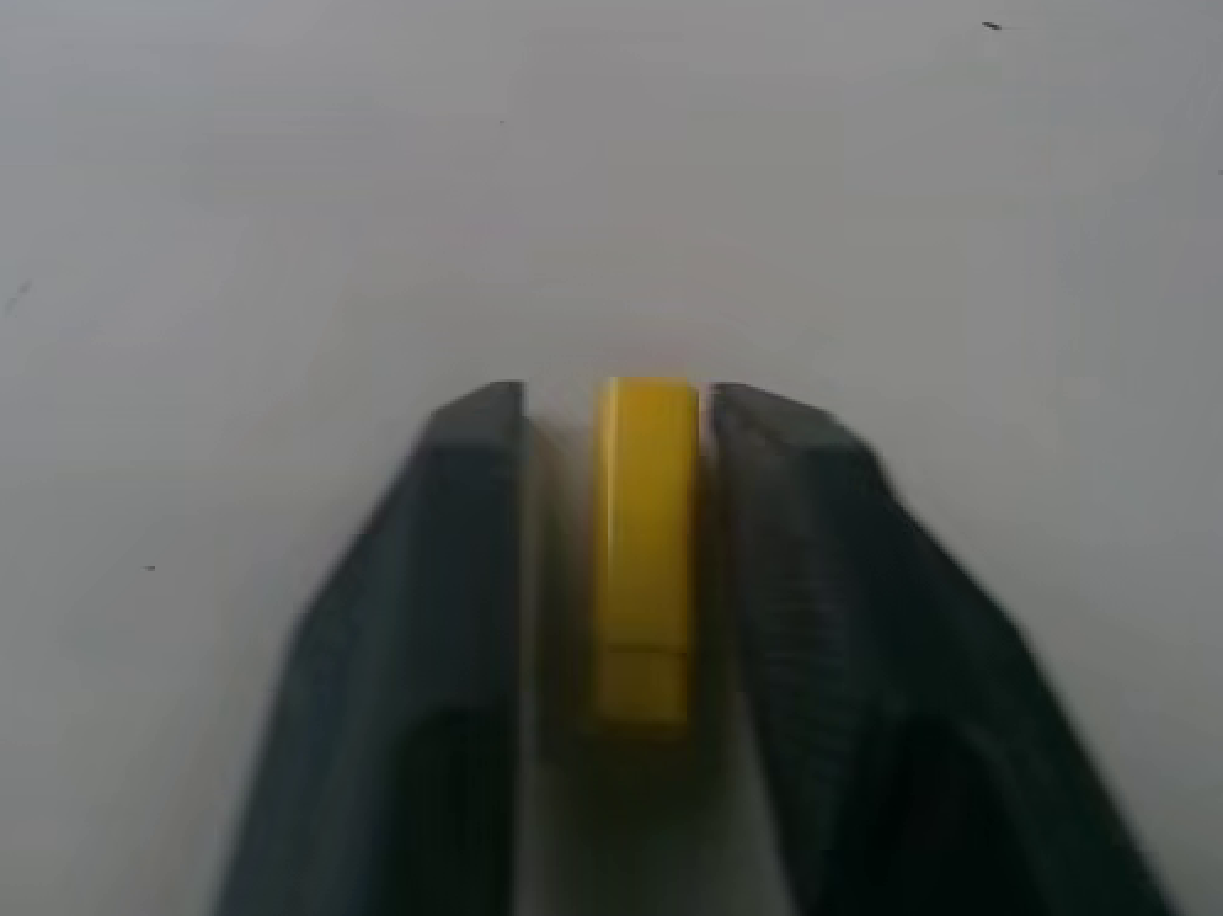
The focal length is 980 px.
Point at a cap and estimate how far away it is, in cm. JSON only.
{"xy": [645, 547], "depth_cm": 8.8}
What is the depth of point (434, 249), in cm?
11.5
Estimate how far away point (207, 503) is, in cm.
9.7
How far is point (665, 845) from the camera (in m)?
0.080
